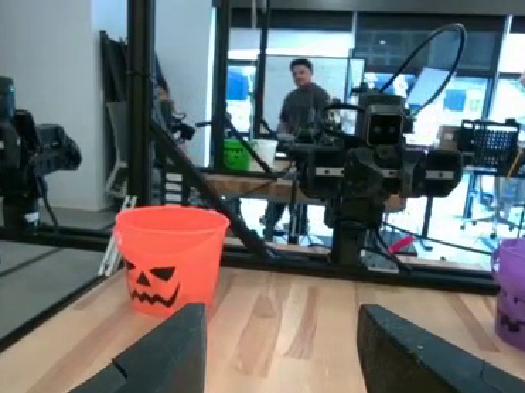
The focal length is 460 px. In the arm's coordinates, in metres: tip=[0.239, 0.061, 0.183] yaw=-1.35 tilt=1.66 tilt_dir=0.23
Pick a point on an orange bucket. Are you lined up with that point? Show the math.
Orange bucket: pixel (170, 235)
Where the gripper would land if lowered vertically: below the image
Error right in the image ≈ -0.099 m
Error up in the image ≈ 0.424 m
Image right, in the arm's axes = (cos(yaw), sin(yaw)) = (cos(-1.35), sin(-1.35)) = (0.219, -0.976)
Image up, in the arm's axes = (-sin(yaw), cos(yaw)) = (0.976, 0.219)
Move = error right × image right + error up × image up = -0.099 × (0.219, -0.976) + 0.424 × (0.976, 0.219) = (0.392, 0.189) m
Target = tip + move = (0.239, 0.061) + (0.392, 0.189) = (0.631, 0.250) m
Distance to move = √(0.392² + 0.189²) = 0.435 m
Lined up (within 0.02 m)? 0.435 ≥ 0.02, so no
